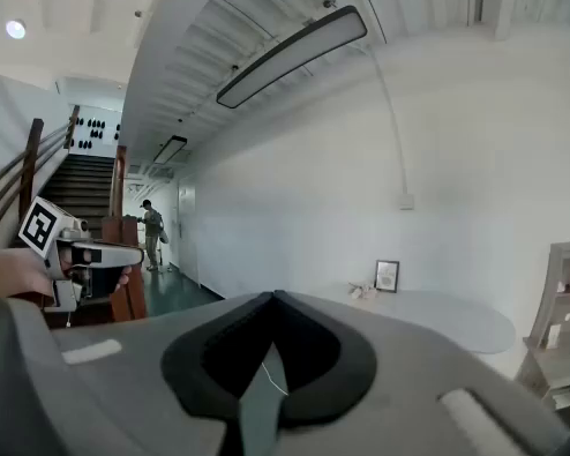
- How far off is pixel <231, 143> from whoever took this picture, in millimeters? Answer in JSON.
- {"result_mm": 2191}
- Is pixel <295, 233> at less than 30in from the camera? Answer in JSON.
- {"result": false}
